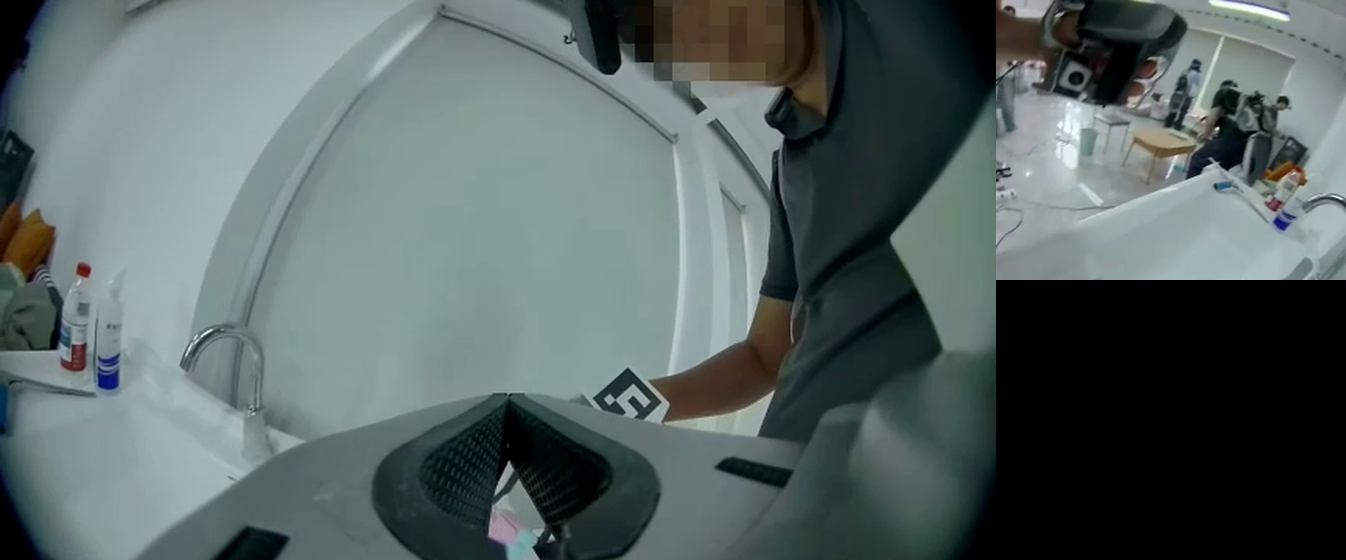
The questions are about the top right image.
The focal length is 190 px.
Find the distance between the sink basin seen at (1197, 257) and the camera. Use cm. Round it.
About 40 centimeters from the camera.
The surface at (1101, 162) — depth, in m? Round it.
Approximately 2.29 meters.
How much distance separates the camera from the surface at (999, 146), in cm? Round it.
195 centimeters.
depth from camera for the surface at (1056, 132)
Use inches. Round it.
I'd estimate 102 inches.
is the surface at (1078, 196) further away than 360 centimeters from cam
nope
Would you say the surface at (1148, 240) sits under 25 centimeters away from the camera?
nope
